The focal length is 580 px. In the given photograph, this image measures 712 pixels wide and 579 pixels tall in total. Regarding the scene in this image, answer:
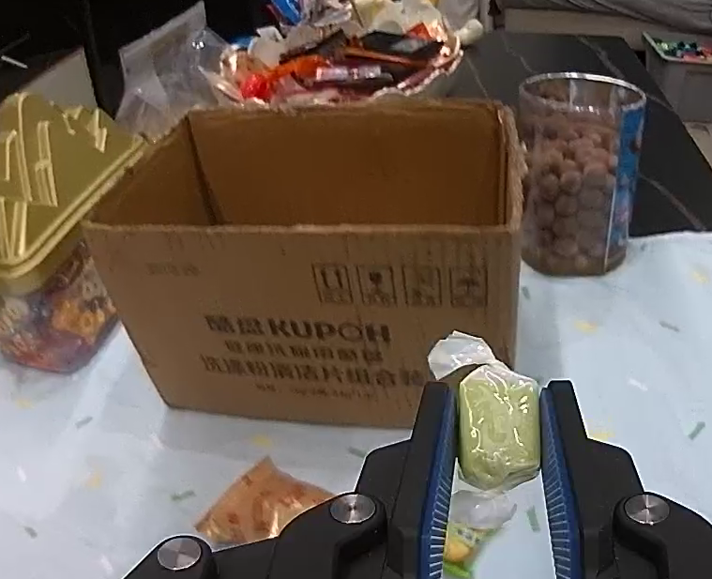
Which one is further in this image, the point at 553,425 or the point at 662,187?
the point at 662,187

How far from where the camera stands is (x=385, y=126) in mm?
370

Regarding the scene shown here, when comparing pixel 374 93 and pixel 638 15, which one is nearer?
pixel 374 93

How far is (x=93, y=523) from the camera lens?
1.042 feet

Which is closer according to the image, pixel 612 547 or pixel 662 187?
pixel 612 547

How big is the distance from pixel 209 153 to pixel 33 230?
0.15m

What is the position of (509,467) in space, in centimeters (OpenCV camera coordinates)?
(2.9, 3.6, 10.8)

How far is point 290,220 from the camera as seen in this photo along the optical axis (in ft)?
1.42

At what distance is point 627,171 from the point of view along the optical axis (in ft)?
1.25

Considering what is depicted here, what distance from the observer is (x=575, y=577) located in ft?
0.21

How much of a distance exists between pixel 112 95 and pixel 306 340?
1820 millimetres

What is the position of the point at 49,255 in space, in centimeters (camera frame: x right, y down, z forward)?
(-22.6, -1.9, 37.9)

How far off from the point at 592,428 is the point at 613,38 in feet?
2.98

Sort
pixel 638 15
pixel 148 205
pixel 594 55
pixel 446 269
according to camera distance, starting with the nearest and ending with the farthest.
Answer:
1. pixel 446 269
2. pixel 148 205
3. pixel 594 55
4. pixel 638 15

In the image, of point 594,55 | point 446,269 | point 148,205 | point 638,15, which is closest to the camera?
point 446,269

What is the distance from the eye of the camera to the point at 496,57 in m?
0.88

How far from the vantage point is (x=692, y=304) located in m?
0.38

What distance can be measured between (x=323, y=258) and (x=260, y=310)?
0.175 ft

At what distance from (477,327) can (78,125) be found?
37.4 centimetres

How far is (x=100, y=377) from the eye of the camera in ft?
1.36

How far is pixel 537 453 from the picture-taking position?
109 mm

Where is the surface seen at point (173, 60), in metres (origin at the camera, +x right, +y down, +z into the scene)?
(-0.230, -0.261, 0.629)

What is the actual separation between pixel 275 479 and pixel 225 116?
242mm
